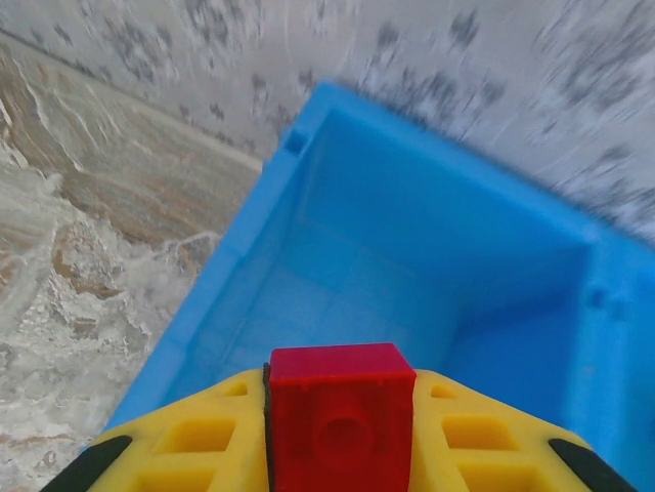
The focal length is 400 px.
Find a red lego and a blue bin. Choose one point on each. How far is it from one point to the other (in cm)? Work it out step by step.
Red lego: pixel (342, 402), depth: about 6.9 cm
Blue bin: pixel (374, 233), depth: about 25.1 cm
Gap in the image plane: about 4.3 cm
Depth gap = 25.1 - 6.9 = 18.2 cm
Straight-line distance = sqrt(gap in the image plane^2 + depth gap^2) = sqrt(4.3^2 + 18.2^2) = 18.7 cm
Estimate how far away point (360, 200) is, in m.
0.228
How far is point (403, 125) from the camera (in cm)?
17.8
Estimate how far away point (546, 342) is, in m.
0.181
